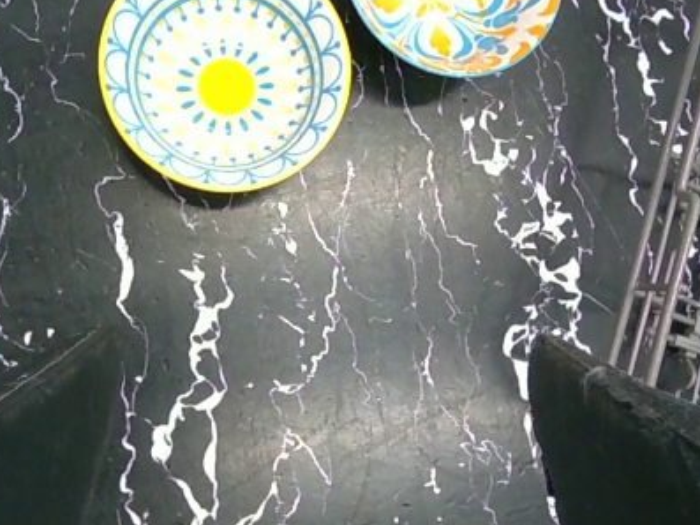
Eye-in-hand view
I want to know how far the spot at 394,129 is from the camera.
A. 206.0 cm
B. 120.2 cm
C. 40.9 cm
D. 70.1 cm
C.

I want to know how far the spot at 261,413 is from the camera.
A. 71.0 cm
B. 39.2 cm
B.

I want to know how far the spot at 424,474 is from the camera.
A. 101.0 cm
B. 64.6 cm
C. 41.4 cm
D. 157.7 cm
C.

I want to know how far the spot at 672,365 is from the camera.
A. 21.0 cm
B. 45.1 cm
B.

I want to know how far the spot at 43,298 is from the camera.
A. 22.5 cm
B. 36.6 cm
B.

I want to know how far the spot at 506,154 is from the camera.
A. 18.4 cm
B. 27.9 cm
C. 42.5 cm
D. 64.8 cm
C.

